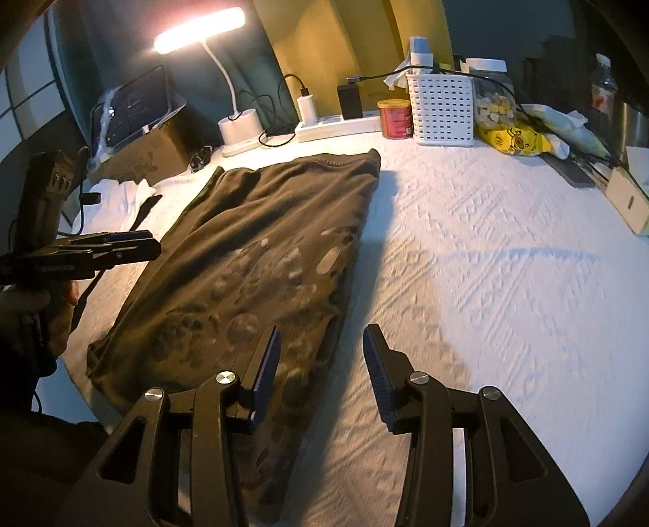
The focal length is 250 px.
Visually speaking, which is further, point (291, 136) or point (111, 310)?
point (291, 136)

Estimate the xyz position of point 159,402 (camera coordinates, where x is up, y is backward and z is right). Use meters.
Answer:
(-0.044, -0.059, -0.052)

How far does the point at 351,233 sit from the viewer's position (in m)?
0.204

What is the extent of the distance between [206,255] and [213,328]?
3.28 inches

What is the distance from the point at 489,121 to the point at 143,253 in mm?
457

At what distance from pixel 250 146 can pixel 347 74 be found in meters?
0.249

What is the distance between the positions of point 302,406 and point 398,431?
7.8 cm

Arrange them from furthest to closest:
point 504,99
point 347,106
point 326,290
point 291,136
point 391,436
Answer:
point 291,136 → point 347,106 → point 504,99 → point 326,290 → point 391,436

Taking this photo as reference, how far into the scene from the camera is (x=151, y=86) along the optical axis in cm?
36.6

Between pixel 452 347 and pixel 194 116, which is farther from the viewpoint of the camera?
pixel 194 116

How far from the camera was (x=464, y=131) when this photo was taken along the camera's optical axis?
0.291 meters

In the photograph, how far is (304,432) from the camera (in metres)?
0.122

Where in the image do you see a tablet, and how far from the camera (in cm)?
(138, 106), 37.0 cm

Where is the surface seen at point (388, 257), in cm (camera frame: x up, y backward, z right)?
(0.6, -20.2, 5.5)

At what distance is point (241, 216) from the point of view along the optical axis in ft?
0.853

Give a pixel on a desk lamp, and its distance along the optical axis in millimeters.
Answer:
(239, 130), 479 millimeters

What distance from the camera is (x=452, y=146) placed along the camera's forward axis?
1.031 ft

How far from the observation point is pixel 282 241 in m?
0.223

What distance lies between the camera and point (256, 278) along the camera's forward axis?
0.659 feet
